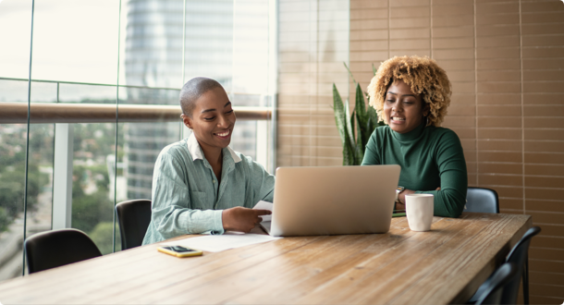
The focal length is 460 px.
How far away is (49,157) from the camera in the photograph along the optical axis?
204cm

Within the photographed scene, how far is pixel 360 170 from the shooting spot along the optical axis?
1420 millimetres

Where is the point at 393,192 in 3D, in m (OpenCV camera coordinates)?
(0.36, 0.13, 1.49)

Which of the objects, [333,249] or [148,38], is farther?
[148,38]

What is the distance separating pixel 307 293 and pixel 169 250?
48 centimetres

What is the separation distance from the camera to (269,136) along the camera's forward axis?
3840 mm

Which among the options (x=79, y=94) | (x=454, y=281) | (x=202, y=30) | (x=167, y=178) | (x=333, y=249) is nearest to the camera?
(x=454, y=281)

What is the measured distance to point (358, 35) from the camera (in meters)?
3.70

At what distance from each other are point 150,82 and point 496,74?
2.46 m

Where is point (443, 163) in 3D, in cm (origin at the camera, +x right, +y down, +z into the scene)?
(74, 5, 210)

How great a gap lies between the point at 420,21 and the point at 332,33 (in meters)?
0.68

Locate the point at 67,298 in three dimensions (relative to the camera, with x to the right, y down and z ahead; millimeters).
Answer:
(-423, 290, 903)

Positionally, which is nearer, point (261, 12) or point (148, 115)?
point (148, 115)

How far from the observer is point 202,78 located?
191 centimetres

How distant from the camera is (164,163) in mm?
1676

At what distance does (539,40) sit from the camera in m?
3.25

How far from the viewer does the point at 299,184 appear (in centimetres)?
138

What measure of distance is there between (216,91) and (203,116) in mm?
123

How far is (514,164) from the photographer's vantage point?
333 centimetres

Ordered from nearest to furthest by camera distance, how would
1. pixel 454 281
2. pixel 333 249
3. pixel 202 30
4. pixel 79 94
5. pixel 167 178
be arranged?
pixel 454 281, pixel 333 249, pixel 167 178, pixel 79 94, pixel 202 30

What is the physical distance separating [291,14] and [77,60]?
203 centimetres

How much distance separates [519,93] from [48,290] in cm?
330

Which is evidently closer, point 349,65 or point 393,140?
point 393,140
